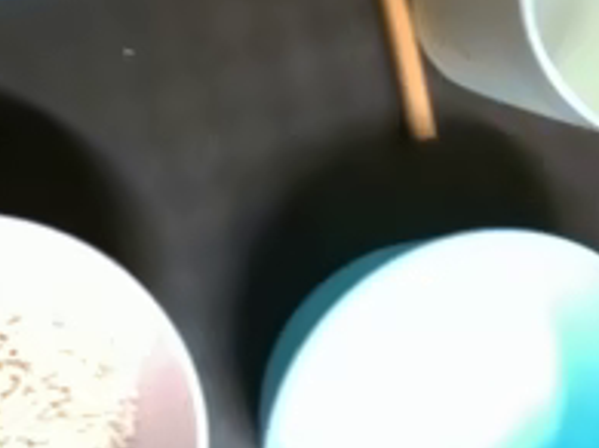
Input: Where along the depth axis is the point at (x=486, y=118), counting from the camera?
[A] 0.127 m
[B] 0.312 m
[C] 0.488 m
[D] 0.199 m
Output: B
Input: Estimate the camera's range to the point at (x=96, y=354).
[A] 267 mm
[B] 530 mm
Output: A
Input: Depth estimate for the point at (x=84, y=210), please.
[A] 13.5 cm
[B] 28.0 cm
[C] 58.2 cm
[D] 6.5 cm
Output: B
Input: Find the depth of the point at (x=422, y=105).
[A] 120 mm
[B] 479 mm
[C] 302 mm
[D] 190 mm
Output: C
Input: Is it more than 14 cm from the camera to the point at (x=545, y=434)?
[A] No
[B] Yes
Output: B
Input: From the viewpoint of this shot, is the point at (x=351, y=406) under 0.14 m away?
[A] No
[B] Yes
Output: A
